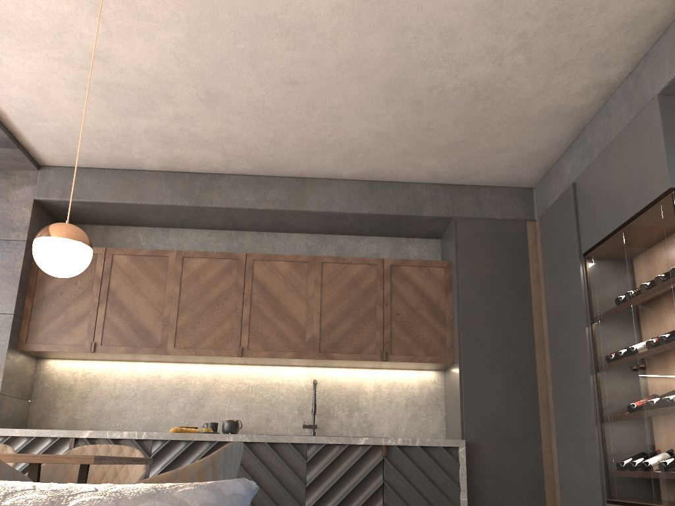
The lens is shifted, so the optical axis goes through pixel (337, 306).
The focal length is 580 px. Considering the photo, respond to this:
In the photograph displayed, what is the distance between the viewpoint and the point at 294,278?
4.74 meters

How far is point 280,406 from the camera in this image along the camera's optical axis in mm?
4809

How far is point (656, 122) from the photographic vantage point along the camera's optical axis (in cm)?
319

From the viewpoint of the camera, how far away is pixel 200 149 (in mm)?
4432

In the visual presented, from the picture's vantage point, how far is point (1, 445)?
3061 mm

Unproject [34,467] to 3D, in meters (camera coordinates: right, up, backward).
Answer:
(-1.06, -0.56, -2.03)

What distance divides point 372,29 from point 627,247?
1.95 meters

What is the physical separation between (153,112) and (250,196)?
1.04m

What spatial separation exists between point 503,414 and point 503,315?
0.78 meters

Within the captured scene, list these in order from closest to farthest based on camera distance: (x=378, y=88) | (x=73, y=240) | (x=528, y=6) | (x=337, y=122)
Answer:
1. (x=73, y=240)
2. (x=528, y=6)
3. (x=378, y=88)
4. (x=337, y=122)

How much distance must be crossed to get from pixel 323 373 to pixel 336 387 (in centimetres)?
15

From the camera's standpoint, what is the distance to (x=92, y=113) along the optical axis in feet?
13.2

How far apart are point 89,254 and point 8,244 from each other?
8.24 feet

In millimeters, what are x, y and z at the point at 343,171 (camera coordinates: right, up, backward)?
(45, 1093, -4723)

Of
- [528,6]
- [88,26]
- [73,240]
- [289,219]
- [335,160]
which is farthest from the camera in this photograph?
[289,219]

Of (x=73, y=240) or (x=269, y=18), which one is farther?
(x=269, y=18)

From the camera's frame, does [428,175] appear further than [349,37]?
Yes

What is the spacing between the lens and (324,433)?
4.77 meters

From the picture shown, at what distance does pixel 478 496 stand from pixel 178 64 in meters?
3.52

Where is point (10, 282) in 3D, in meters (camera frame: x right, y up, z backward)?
(-2.50, 0.18, -4.46)

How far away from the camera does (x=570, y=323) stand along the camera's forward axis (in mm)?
4108

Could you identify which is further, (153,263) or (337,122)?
(153,263)

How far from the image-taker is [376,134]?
419 cm
